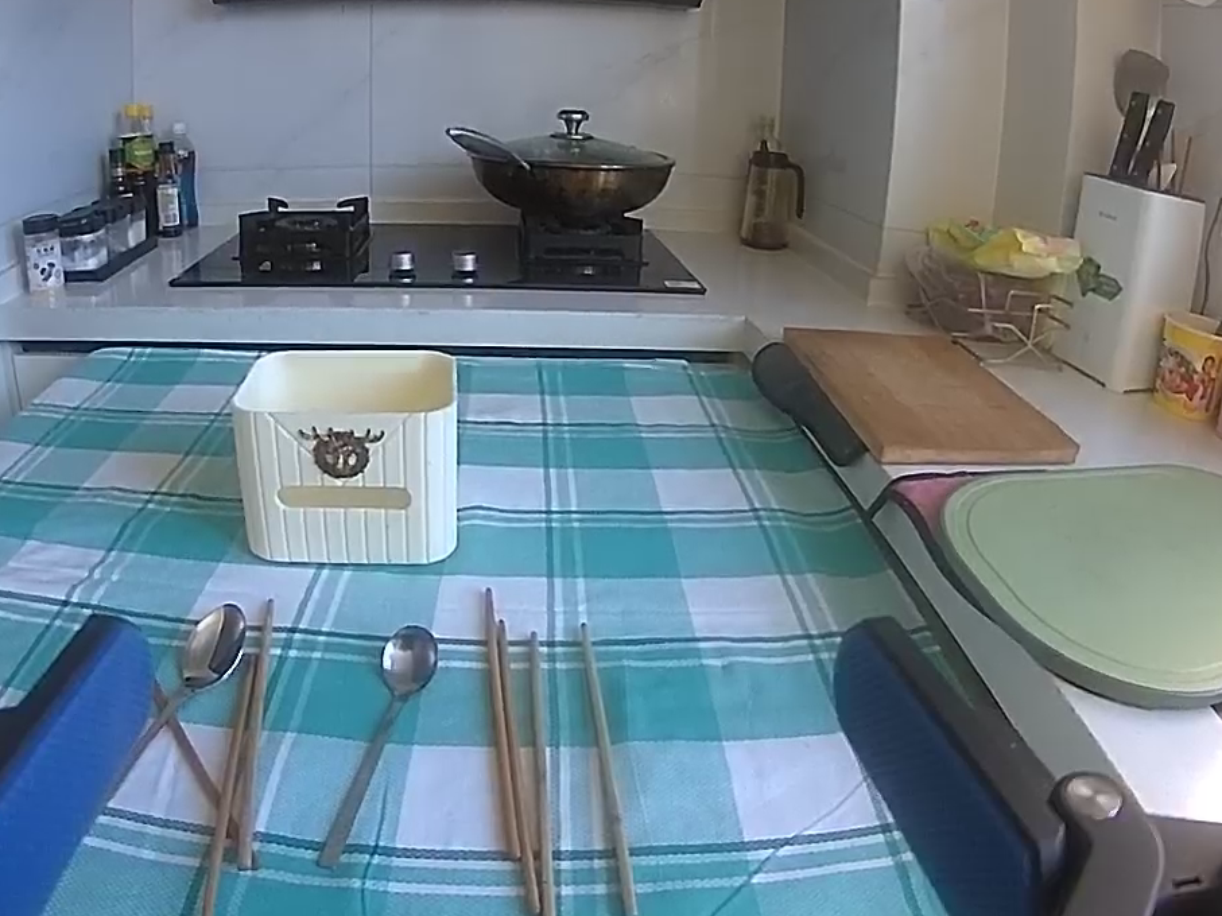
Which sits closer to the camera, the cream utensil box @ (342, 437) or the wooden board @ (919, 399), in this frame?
the cream utensil box
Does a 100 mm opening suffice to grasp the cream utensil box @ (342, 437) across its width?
no
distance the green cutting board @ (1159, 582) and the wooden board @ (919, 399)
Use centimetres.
31.9 cm
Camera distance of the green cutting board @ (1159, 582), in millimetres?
416 mm
